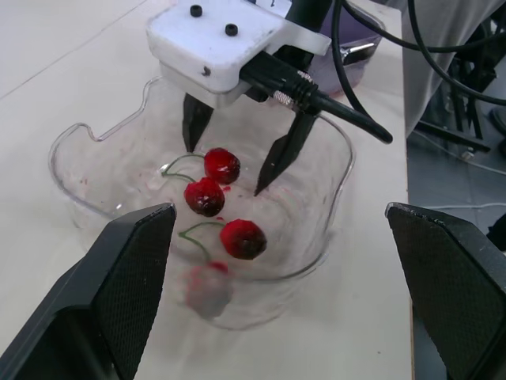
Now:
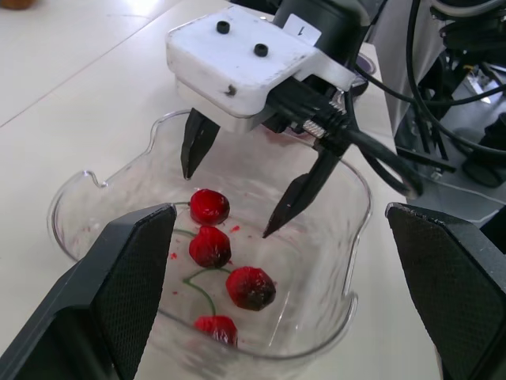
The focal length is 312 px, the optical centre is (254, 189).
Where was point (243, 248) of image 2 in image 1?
[235, 206]
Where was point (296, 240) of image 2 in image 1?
[284, 198]
